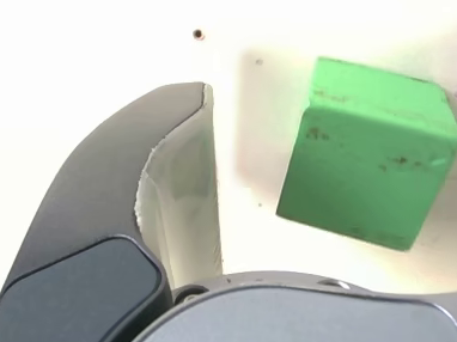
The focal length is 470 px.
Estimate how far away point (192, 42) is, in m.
0.17
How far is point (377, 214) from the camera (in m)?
0.13
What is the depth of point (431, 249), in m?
0.18
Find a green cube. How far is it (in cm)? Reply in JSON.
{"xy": [376, 147], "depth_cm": 12.5}
